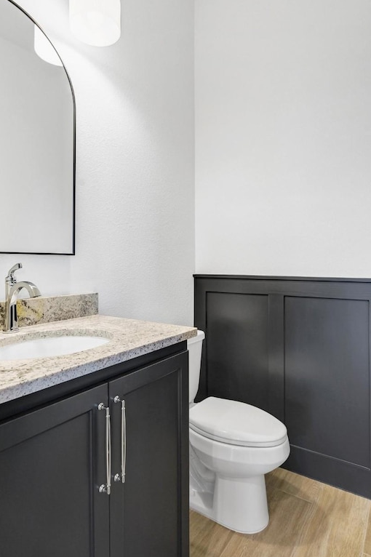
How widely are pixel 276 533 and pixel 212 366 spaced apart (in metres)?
0.88

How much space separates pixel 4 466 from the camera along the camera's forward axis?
28.7 inches

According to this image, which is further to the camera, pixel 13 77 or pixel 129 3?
pixel 129 3

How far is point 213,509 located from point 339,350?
0.96 metres

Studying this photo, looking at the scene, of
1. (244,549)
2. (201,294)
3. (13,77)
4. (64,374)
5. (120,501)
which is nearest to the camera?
(64,374)

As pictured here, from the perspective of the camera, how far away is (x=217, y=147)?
7.23 ft

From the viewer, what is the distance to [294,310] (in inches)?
78.6

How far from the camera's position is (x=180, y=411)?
122 cm

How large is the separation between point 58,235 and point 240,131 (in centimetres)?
129

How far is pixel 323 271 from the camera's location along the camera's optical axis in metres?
1.90

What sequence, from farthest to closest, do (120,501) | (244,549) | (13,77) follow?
1. (244,549)
2. (13,77)
3. (120,501)

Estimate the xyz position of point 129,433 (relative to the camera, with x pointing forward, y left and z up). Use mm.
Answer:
(1015, 152, -417)

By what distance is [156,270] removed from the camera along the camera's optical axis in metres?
1.97

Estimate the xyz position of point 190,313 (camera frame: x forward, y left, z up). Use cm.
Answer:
(230, -3, -22)

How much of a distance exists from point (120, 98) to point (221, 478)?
1.81 m

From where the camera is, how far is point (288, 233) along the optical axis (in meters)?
1.99

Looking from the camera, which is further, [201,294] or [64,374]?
[201,294]

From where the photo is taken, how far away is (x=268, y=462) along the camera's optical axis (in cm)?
152

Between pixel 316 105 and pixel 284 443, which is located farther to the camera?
pixel 316 105

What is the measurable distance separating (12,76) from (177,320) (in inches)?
57.6

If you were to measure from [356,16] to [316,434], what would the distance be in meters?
2.14

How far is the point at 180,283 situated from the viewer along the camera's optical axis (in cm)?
218

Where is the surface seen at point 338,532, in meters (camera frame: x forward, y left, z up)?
(1.61, -0.64, -1.06)
